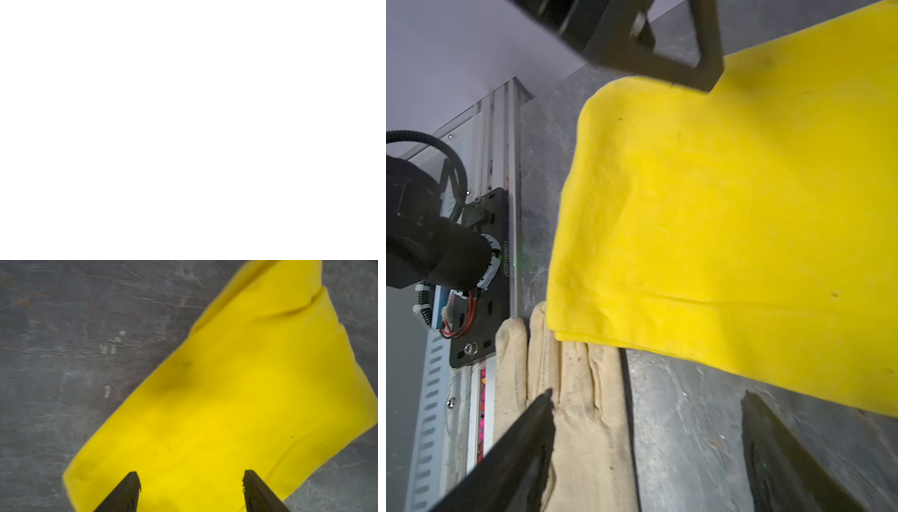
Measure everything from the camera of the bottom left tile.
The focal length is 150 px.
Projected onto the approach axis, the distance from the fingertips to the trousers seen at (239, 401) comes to 9.2 centimetres.
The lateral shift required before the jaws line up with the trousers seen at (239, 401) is 6.0 centimetres to the right.
